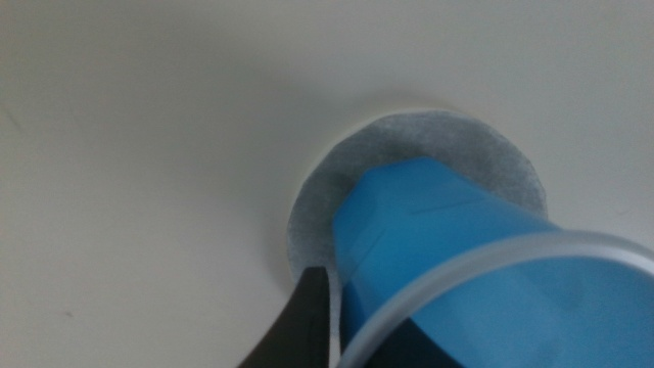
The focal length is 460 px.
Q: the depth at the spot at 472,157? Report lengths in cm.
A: ~16.5 centimeters
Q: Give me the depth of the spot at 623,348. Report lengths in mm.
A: ~179 millimeters
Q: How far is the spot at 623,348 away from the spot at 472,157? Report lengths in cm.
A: ~9.7 centimeters
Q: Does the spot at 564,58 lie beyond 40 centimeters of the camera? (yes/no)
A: no
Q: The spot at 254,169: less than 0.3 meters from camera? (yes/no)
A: yes
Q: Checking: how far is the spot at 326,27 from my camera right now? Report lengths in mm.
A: ~154 millimeters
